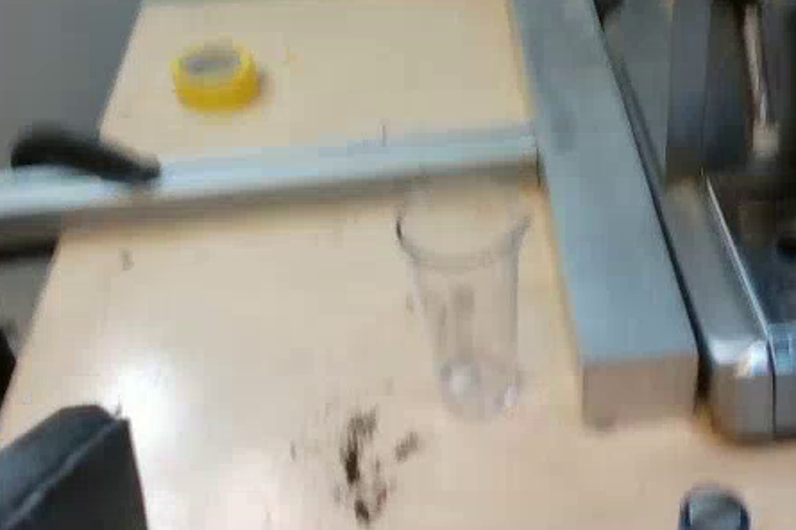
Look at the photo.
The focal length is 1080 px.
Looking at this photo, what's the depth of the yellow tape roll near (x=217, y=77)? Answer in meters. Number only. 0.719
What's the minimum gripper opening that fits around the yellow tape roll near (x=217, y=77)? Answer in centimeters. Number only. 5.6
